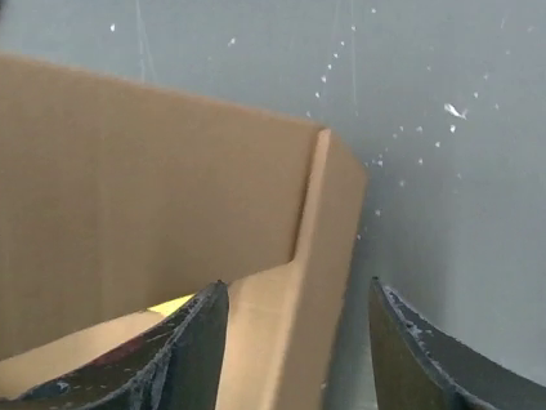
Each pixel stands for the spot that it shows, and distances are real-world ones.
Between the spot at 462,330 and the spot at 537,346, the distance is 0.034 m.
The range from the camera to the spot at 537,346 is 0.224 m.
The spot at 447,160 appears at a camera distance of 0.267 m.
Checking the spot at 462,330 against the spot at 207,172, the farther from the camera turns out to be the spot at 462,330.
